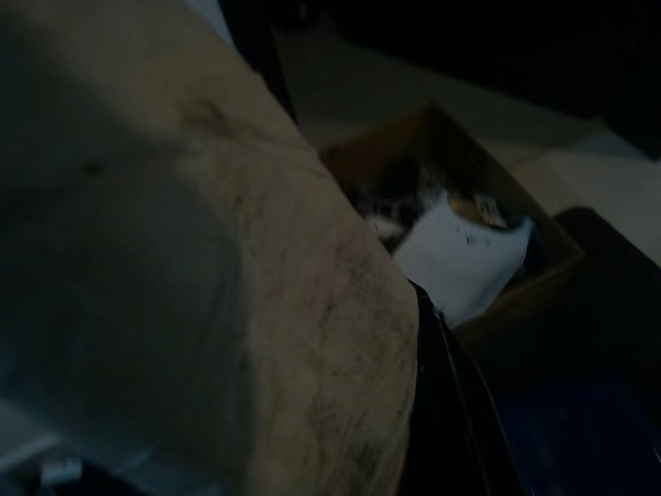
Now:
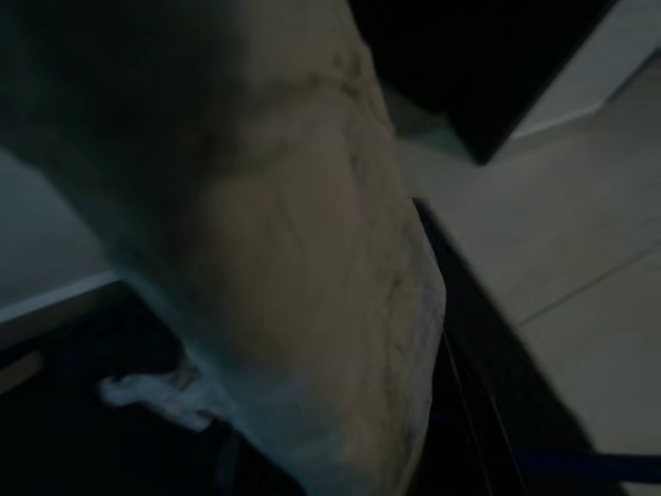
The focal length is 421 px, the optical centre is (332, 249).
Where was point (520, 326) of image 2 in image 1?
out of view
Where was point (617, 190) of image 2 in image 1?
out of view
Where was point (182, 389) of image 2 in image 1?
hidden
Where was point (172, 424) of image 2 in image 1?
hidden
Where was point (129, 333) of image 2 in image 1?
hidden
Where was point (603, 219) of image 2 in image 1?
out of view
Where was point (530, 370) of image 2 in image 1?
out of view
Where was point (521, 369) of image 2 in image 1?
out of view
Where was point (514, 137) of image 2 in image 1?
out of view
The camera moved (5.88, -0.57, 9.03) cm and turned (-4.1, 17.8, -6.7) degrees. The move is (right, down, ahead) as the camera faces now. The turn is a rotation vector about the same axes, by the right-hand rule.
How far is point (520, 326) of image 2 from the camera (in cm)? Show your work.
Same point in image 1: out of view, so can't triangulate
Estimated depth ≈ 65.5 cm
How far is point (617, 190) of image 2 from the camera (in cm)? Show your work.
Same point in image 1: out of view, so can't triangulate
Estimated depth ≈ 84.6 cm
